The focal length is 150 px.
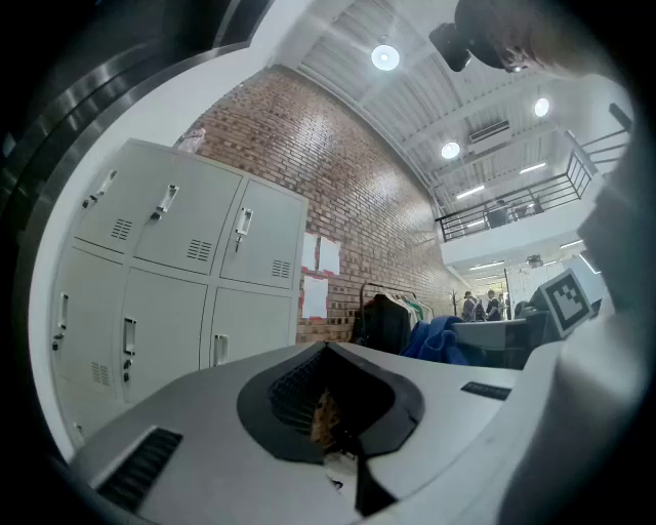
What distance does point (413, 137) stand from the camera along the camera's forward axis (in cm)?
343.6

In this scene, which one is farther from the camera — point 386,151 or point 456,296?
point 456,296

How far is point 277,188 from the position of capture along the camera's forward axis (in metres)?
0.63

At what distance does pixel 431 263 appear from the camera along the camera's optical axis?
3.04 metres

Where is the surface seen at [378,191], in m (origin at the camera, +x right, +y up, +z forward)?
(0.746, 1.075, 2.147)

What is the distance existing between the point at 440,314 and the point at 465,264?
226.4cm

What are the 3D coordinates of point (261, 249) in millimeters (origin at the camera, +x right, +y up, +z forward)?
(-244, 47, 535)

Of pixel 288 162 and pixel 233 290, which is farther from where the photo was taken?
pixel 288 162

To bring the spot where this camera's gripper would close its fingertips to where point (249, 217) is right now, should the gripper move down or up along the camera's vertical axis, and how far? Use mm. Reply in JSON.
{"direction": "up", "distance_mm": 221}

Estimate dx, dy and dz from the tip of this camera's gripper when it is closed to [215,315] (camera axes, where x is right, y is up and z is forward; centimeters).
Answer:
(-35.1, -10.7, 28.4)

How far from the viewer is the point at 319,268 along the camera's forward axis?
119.4cm

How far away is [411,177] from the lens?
370.8 centimetres

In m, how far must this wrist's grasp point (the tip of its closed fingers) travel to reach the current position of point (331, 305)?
1.11

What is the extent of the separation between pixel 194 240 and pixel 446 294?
487.5cm

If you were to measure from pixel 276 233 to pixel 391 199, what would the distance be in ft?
7.78

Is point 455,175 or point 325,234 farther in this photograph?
point 455,175

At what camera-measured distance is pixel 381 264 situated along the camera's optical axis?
68.97 inches

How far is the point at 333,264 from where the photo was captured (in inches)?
50.76

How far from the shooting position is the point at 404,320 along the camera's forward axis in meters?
1.04

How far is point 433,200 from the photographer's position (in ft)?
15.57

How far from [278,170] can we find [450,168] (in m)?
6.03

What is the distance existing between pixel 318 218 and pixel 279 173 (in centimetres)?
50.2

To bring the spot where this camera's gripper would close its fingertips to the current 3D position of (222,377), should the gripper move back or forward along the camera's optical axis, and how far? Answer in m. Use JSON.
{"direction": "back", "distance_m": 0.057}

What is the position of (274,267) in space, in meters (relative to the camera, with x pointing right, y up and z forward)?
(-0.202, -0.017, 0.550)

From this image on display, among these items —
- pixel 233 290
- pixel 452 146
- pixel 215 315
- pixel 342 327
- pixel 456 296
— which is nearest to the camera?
pixel 215 315

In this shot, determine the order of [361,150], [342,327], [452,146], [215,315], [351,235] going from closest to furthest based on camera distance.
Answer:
[215,315] < [342,327] < [351,235] < [361,150] < [452,146]

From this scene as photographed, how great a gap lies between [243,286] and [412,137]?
547.4 centimetres
